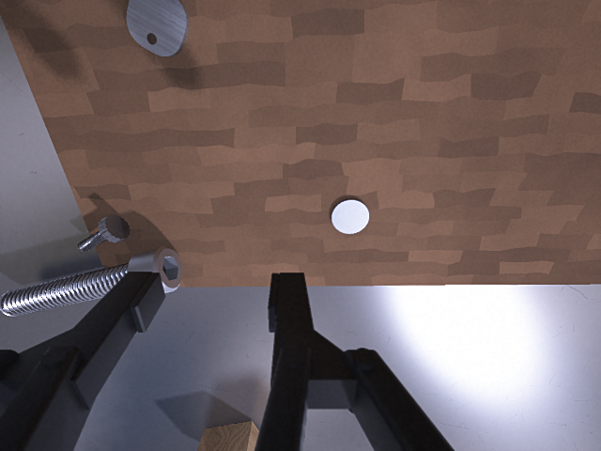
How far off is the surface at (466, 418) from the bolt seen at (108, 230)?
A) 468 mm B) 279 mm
B) 279 mm
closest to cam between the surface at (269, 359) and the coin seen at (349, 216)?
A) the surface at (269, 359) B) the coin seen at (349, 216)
B) the coin seen at (349, 216)
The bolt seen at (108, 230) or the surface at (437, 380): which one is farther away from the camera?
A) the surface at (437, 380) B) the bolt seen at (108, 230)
A) the surface at (437, 380)
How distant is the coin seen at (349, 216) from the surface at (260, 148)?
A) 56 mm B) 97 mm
A) 56 mm
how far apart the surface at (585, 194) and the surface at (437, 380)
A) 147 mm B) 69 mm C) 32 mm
A) 147 mm
